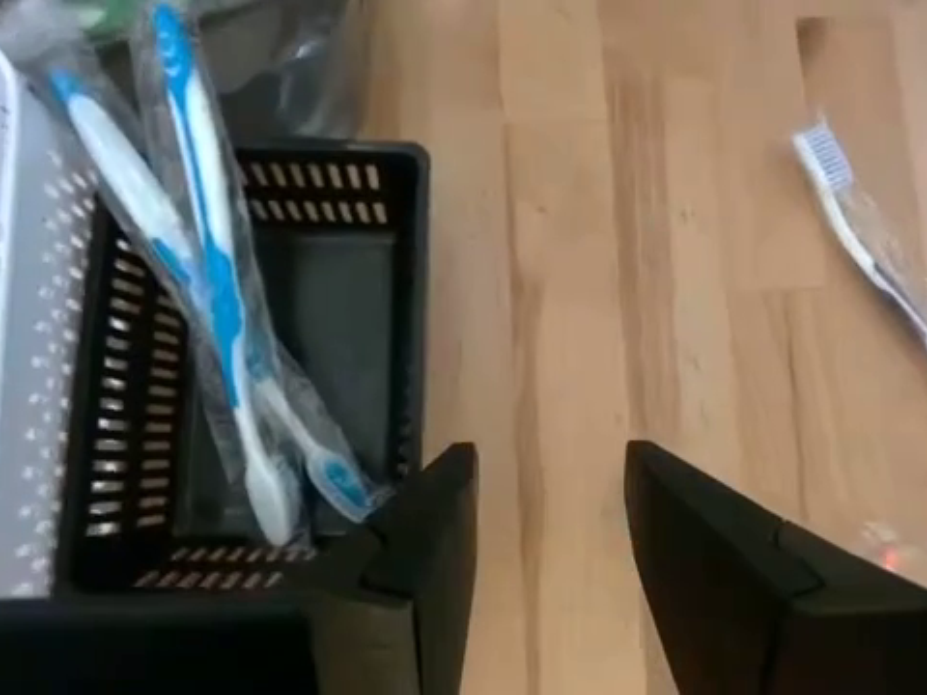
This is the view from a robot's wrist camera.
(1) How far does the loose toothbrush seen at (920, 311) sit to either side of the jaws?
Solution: right: 176 mm
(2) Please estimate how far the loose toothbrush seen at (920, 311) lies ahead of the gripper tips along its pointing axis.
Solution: 164 mm
